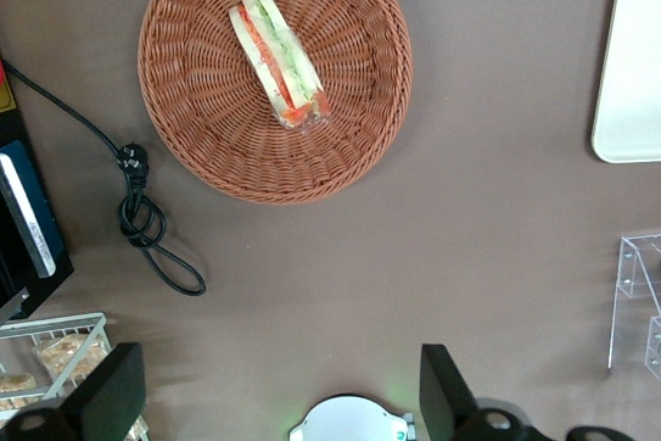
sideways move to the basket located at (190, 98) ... Left: 14 centimeters.
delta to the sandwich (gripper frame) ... Left: 3 centimeters; up: 12 centimeters; forward: 31 centimeters.
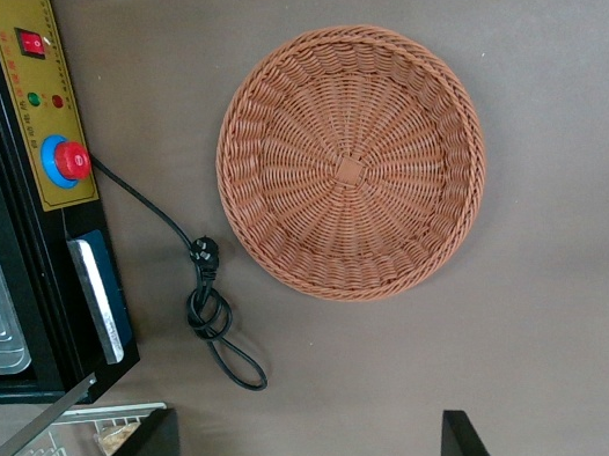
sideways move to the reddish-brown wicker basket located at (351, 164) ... Right: 2 centimeters.
